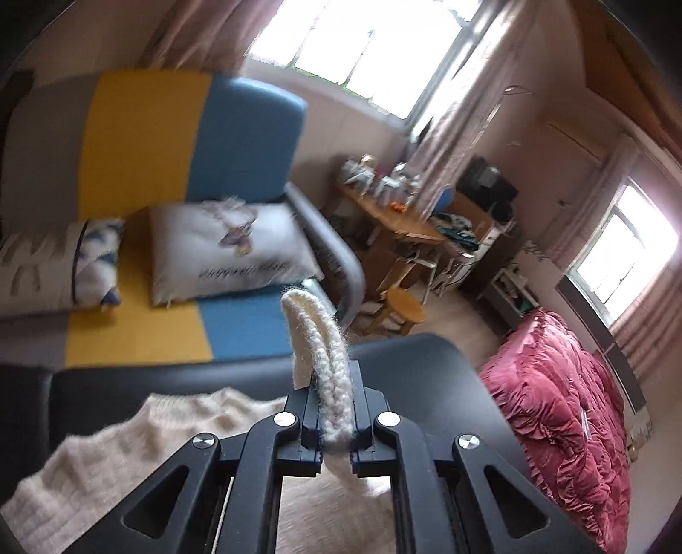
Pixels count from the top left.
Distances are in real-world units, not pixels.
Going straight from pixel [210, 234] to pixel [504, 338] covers 99 inches.
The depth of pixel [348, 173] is 47 inches.
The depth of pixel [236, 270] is 27 inches.
